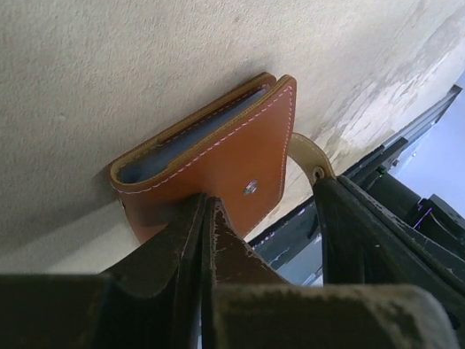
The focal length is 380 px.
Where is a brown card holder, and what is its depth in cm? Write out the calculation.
Position in the image: (227, 165)
Endpoints: (131, 225), (291, 131)
Size in the image = sqrt((291 - 131)^2 + (225 - 131)^2) = 186 px
Real size ≈ 7.2 cm
Depth = focal length * real size / size in the image = 380 * 7.2 / 186 = 14.7 cm
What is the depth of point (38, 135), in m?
0.096
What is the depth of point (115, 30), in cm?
9.2
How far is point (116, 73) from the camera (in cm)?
10.1
